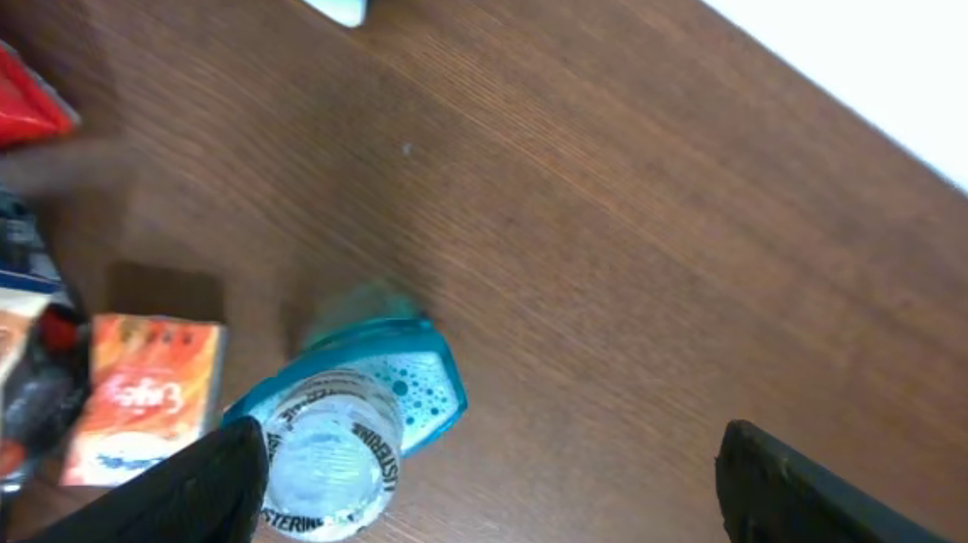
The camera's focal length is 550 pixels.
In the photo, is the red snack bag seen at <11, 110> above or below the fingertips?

In the photo, the red snack bag seen at <11, 110> is above the fingertips.

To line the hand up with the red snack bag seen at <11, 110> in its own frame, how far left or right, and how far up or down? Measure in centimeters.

The alignment correction needed for the red snack bag seen at <11, 110> in the gripper's frame is 21.4 centimeters to the left and 2.6 centimeters up.

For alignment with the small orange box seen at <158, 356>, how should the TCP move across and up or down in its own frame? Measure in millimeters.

Move the gripper 148 millimeters to the left and 74 millimeters down.

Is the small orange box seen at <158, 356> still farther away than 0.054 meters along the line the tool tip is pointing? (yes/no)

Yes

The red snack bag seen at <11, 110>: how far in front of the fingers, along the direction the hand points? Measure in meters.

Approximately 0.172 meters.

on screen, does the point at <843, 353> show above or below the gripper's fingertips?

In the picture, the point at <843, 353> is above the gripper's fingertips.

